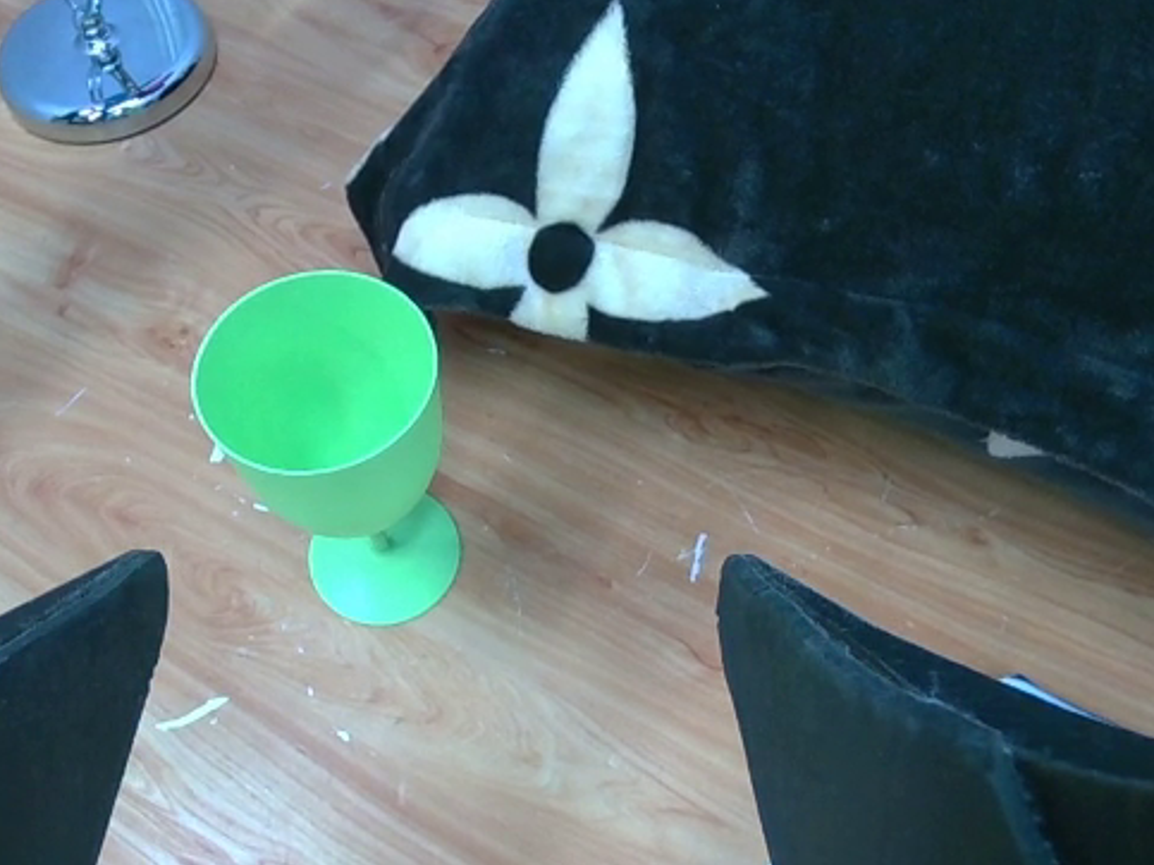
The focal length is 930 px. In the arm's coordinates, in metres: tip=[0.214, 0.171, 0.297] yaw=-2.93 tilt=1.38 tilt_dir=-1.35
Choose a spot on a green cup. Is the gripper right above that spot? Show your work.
Green cup: at (318, 397)
Where the gripper would land: (498, 831)
Gap right in the picture ≈ -0.065 m
Gap up in the picture ≈ 0.146 m
Picture right, in the arm's axes = (cos(yaw), sin(yaw)) = (cos(-2.93), sin(-2.93)) = (-0.978, -0.210)
Picture up, in the arm's axes = (-sin(yaw), cos(yaw)) = (0.210, -0.978)
Move = gap right * picture right + gap up * picture up = -0.065 * (-0.978, -0.210) + 0.146 * (0.210, -0.978) = (0.094, -0.129) m
New position = tip + move = (0.214, 0.171) + (0.094, -0.129) = (0.308, 0.042) m
Length of the move = sqrt(0.094^2 + (-0.129)^2) = 0.160 m
Lined up (within 0.02 m)? 0.160 >= 0.02, so no
